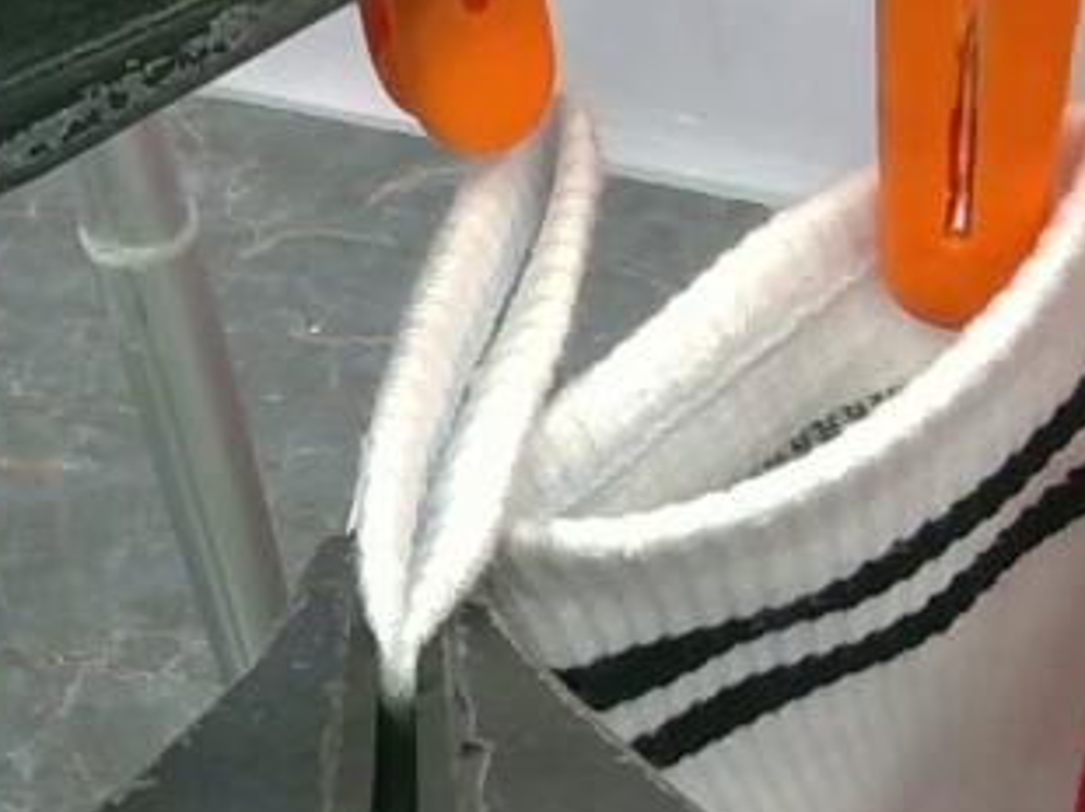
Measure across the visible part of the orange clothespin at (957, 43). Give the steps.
Actual size ≈ 1.5 cm
Edges: (881, 34), (1072, 57)
Size in pixels = √((1072 − 881)² + (57 − 34)²) = 192 px
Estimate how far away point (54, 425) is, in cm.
66.6
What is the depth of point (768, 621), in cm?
13.5
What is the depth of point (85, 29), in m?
0.114
